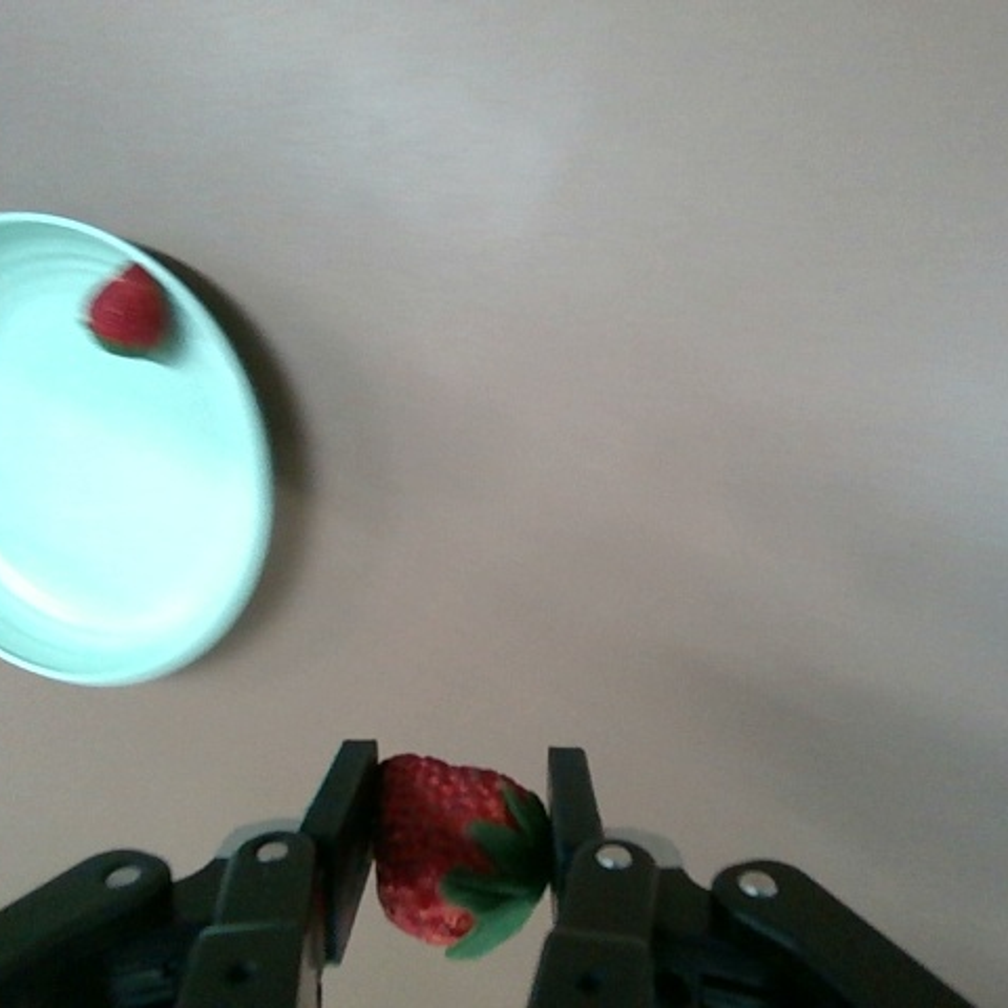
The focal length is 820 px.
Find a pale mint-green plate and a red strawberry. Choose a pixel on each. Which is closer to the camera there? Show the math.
Pale mint-green plate: pixel (24, 549), depth ≈ 37.5 cm
Red strawberry: pixel (437, 847), depth ≈ 13.1 cm
Comparison: 13.1 < 37.5
Answer: red strawberry
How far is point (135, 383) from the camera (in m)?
0.346
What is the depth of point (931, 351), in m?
0.282
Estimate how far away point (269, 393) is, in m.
0.338
